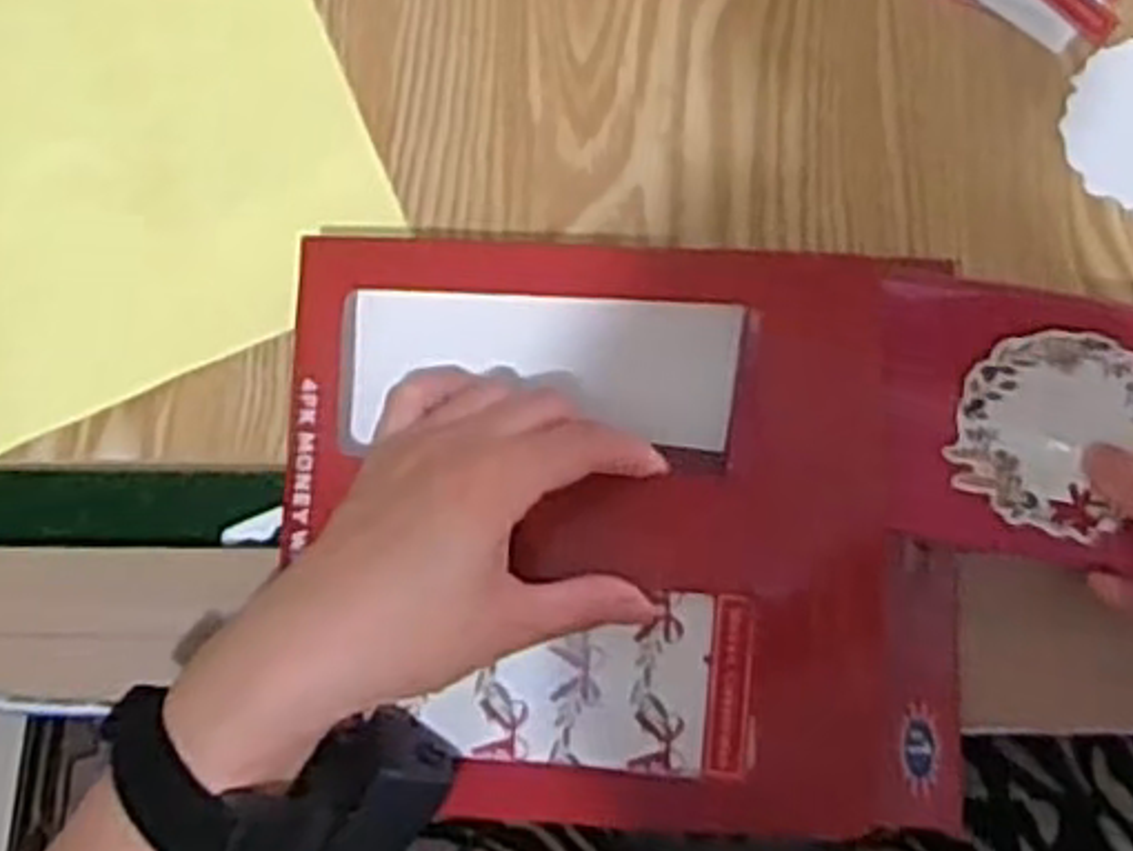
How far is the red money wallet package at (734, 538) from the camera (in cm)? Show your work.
Endpoints: (285, 555), (944, 555)
True span ≈ 21.8 cm
Span in the image = 944 − 285 = 659 px
Focal length ≈ 1310 px
Distance = focal length × true span ÷ span in the image = 1310 × 21.8 ÷ 659 = 43.3 cm
